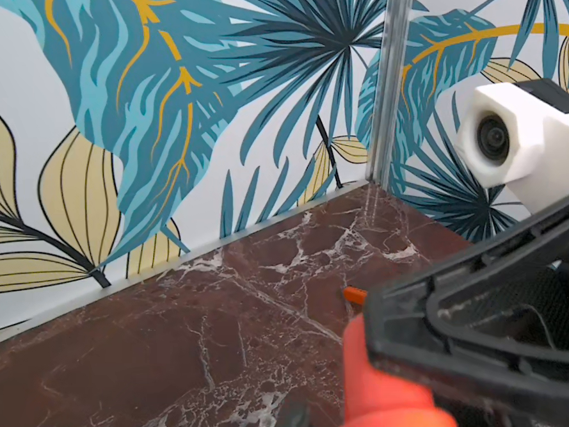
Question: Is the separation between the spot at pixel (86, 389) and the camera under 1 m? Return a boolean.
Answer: true

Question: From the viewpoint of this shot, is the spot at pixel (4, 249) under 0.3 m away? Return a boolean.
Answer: false

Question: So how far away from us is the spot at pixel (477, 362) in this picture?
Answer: 0.080 m or so.

